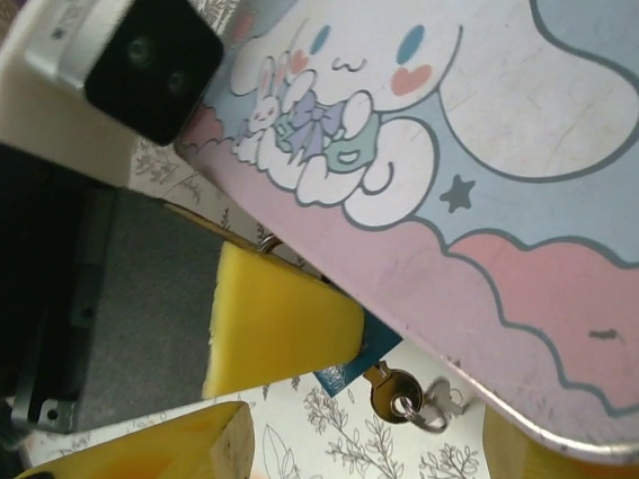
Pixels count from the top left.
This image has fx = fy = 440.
<question>How big is the sideways gap from the hand to the small dark teal squarish padlock seen at (343, 377), and which way in centimetres? Return JSON. Count right as positive.</question>
<answer>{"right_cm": -0.6}</answer>
<question>Along the approach direction, how far must the gripper still advance to reach the small dark teal squarish padlock seen at (343, 377) in centimetres? Return JSON.</question>
<answer>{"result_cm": 2.1}</answer>
